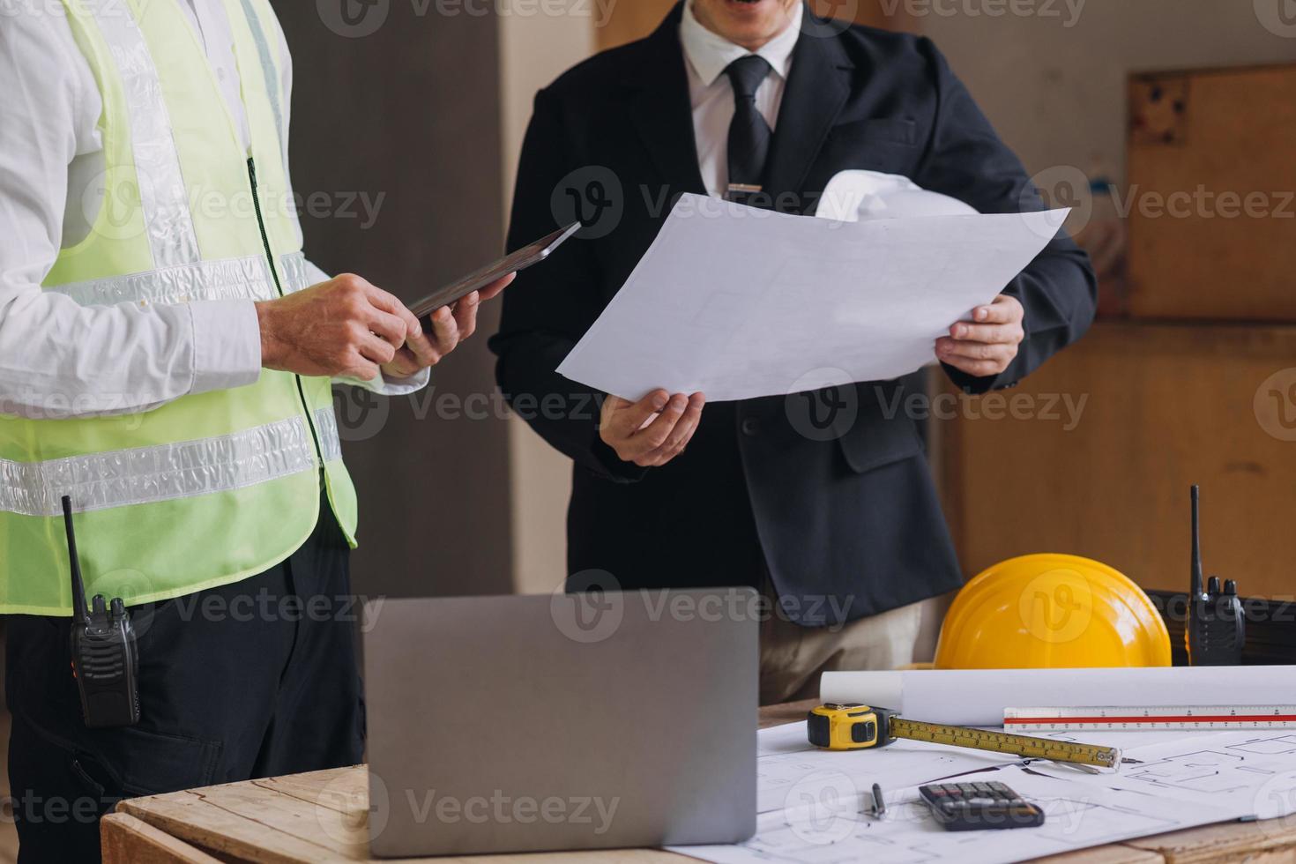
(1) Find the distance between the black two-way radio at (102, 651) and the camera. Answer in feet. Just the number.
Solution: 7.3
(2) Report the depth value at the yellow tape measure at (897, 726). Answer in feet. Just the number.
Solution: 7.2
(3) Ranking the spot at pixel (629, 558) and the spot at pixel (1054, 683) by distance from the camera, which comes out farther?
Solution: spot at pixel (629, 558)
(4) Which sits in front relative to the camera, the spot at pixel (183, 691) or the spot at pixel (793, 23)?
Solution: spot at pixel (183, 691)
(5) camera to the tablet computer at (494, 271) distance pls
Answer in feet. Just the number.
Solution: 7.4
(6) What's the depth to the yellow hard hat at (1053, 617)? Answer in feet. Just the number.
Solution: 7.6
